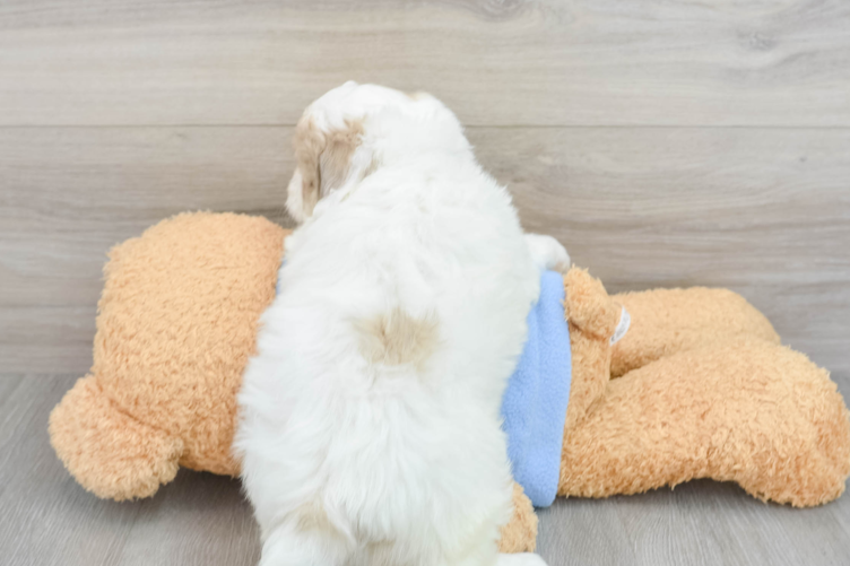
[request] Let me know the length of the teddy bear near 608,393. Give it in centimeters. A rough figure will do. Tell me briefly.
[reply] It measures roughly 48 cm.
